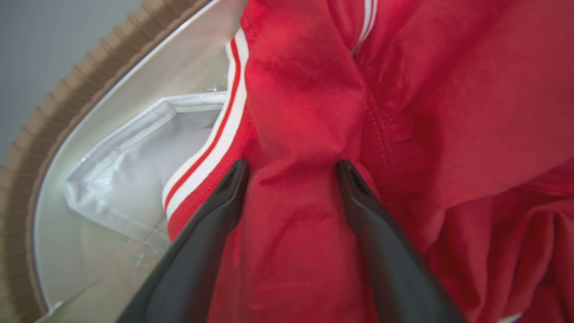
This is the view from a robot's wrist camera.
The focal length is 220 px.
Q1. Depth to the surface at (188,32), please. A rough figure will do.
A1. 0.09 m.

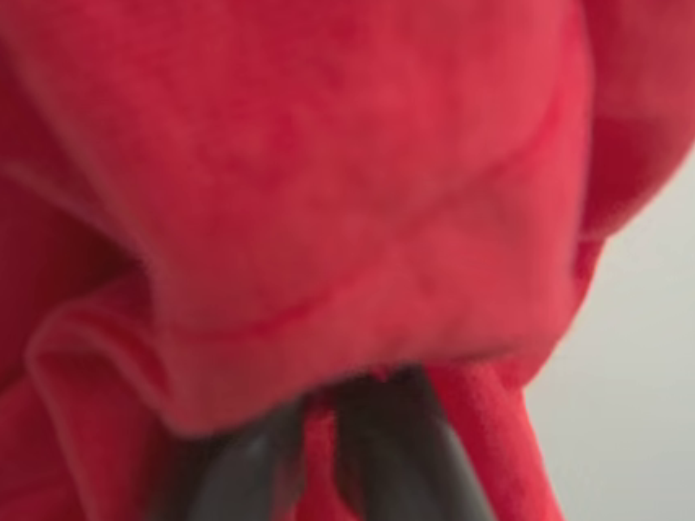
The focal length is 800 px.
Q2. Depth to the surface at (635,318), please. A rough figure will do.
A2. 0.57 m.

